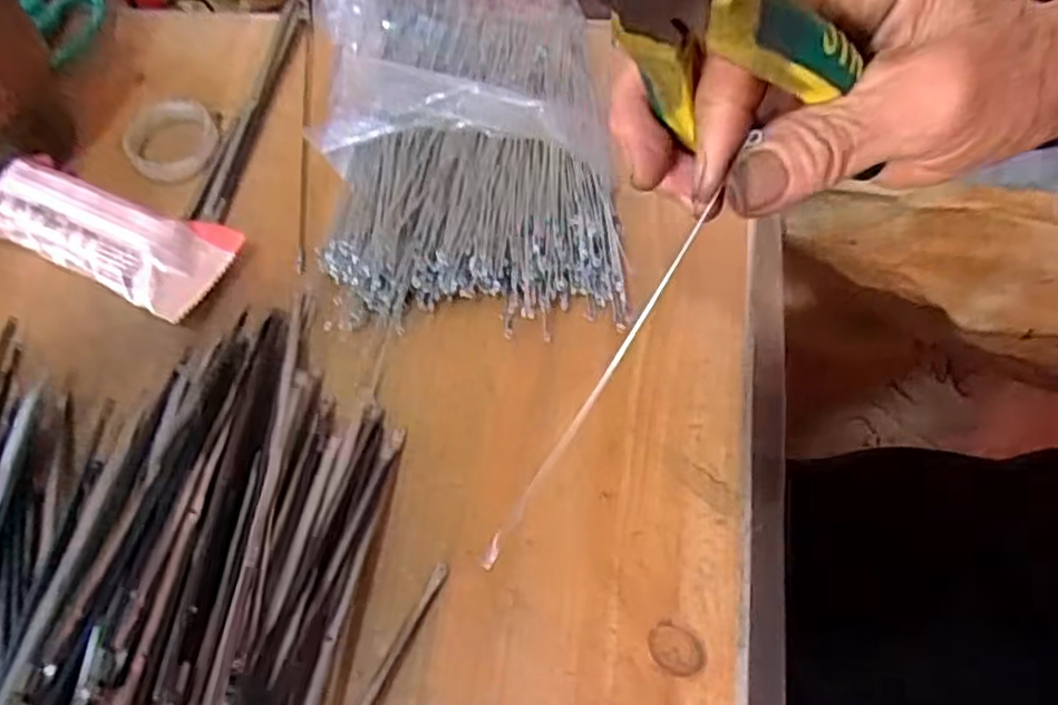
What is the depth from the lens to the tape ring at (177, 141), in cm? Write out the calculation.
Edge pixels: (122, 140), (220, 140)
True span parallel to the image plane ≈ 5.1 cm
Span in the image = 220 − 122 = 98 px
Focal length ≈ 760 px
Distance from the camera = focal length × true span / span in the image = 760 × 5.1 / 98 = 39.6 cm
